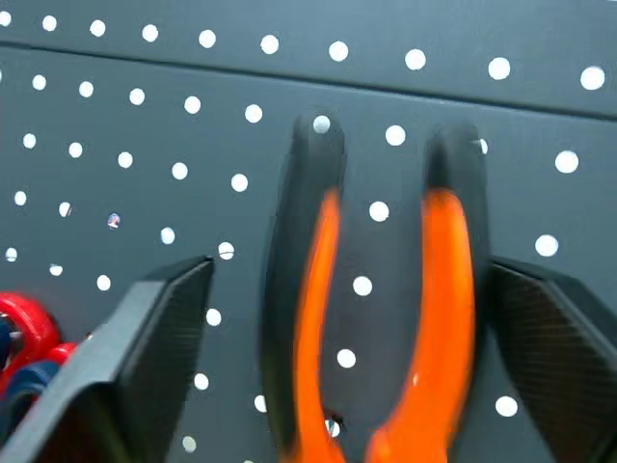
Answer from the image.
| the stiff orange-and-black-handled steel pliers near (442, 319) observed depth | 8.6 cm. |
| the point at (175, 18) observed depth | 14.8 cm. |
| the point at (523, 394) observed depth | 7.7 cm. |
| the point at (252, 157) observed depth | 14.1 cm. |
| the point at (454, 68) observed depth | 12.4 cm. |
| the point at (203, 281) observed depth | 8.7 cm. |
